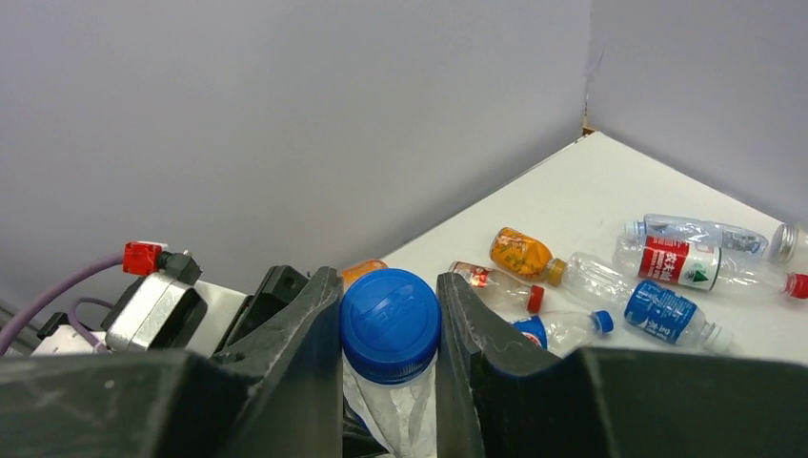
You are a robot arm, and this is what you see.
Check whether the width of the orange bottle at 520,253 is under 4cm.
Answer: No
Determine whether the label at 680,262 is wider than 10cm.
Answer: No
Please determine how far apart the orange bottle at 520,253 and the label at 680,262 are.
Answer: I'd say 22cm.
How far away from the viewer does the label at 680,262 sit?
Answer: Roughly 57cm.
